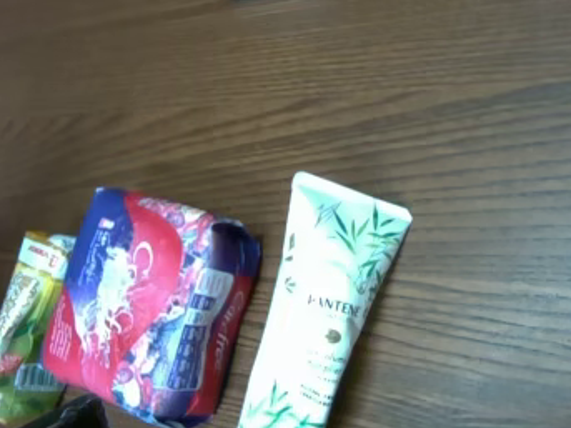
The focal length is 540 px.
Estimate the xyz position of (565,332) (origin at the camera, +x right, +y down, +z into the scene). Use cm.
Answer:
(14.8, 6.3, 26.7)

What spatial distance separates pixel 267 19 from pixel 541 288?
28.8 centimetres

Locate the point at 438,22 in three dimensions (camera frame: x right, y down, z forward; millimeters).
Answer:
(102, -127, 351)

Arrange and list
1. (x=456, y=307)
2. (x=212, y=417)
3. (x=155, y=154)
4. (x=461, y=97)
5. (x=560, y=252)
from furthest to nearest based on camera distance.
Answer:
(x=155, y=154) → (x=212, y=417) → (x=461, y=97) → (x=456, y=307) → (x=560, y=252)

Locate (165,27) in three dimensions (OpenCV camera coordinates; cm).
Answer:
(-10.0, -15.9, 48.5)

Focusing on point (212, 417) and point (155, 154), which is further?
point (155, 154)

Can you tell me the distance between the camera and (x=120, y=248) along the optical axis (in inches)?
13.48

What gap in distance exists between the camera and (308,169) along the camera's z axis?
0.38m

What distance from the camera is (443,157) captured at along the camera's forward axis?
32.6 centimetres

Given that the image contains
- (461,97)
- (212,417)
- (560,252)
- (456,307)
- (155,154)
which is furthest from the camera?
(155,154)

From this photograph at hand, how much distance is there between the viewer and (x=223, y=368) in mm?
363

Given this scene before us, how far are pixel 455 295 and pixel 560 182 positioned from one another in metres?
0.09

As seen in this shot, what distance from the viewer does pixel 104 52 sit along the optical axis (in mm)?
518

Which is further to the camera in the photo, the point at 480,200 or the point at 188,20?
the point at 188,20

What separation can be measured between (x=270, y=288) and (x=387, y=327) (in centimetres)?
8.7

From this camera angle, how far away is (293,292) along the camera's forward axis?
11.54 inches

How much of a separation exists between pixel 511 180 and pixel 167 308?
0.21 m

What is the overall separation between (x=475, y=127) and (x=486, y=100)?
1.8 centimetres

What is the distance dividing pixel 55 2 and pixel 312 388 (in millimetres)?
482

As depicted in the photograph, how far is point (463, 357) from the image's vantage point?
0.29 meters

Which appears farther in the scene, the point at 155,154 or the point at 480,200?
the point at 155,154

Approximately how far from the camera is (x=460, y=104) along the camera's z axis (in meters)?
0.33

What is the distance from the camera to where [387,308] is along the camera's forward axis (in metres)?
0.32
